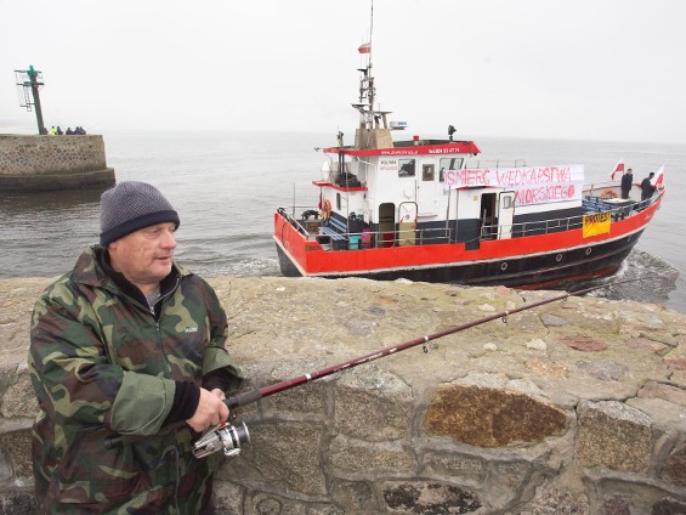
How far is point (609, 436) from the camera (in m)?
1.941
